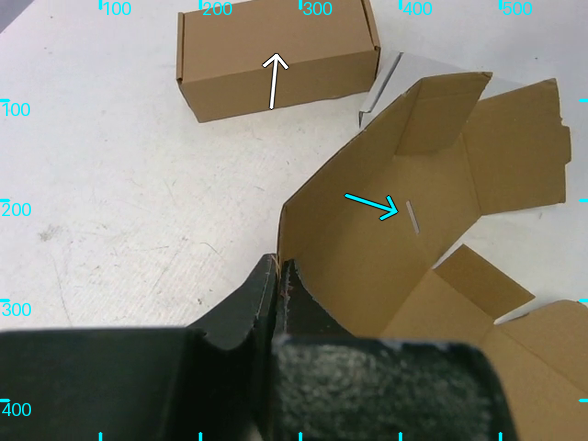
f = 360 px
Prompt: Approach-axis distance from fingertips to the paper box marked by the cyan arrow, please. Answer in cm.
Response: Around 6.8 cm forward.

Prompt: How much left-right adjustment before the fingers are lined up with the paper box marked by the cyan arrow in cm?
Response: About 6.8 cm to the right.

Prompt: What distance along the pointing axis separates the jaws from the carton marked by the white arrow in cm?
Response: The carton marked by the white arrow is 23.4 cm ahead.

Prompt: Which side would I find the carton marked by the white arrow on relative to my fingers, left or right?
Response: Left, that's it.

